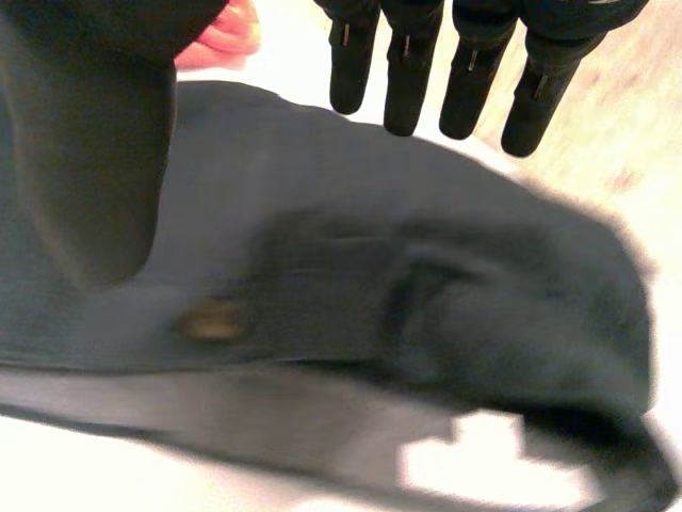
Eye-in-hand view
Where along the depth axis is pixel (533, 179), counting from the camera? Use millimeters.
About 638 millimeters.

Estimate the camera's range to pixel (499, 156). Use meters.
About 0.666 meters.

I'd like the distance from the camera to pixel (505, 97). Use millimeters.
Somewhere near 641 millimeters.

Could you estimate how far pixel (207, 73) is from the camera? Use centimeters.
The camera is 40.0 centimeters from pixel (207, 73).

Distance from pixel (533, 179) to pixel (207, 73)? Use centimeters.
Around 49.0 centimeters, point to point.

